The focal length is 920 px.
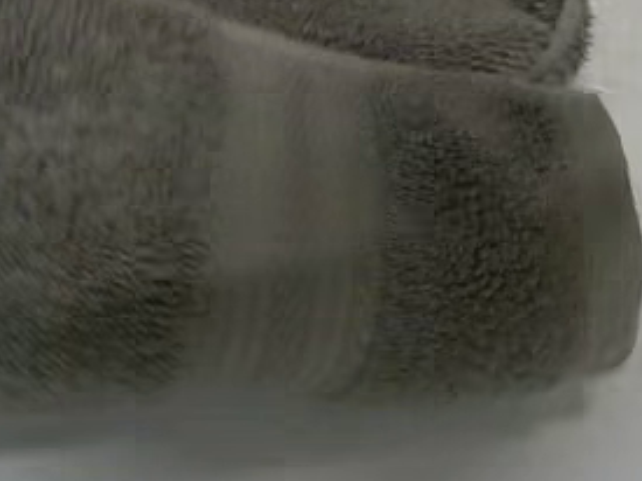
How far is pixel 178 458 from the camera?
0.19 metres

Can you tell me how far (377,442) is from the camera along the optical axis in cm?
21.2

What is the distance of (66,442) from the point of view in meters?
0.19

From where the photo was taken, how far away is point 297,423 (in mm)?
208

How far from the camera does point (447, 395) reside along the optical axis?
0.22 metres

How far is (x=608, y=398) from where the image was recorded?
0.25 metres

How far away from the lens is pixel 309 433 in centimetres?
20.8

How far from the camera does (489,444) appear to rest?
223 millimetres

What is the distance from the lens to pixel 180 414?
0.655ft
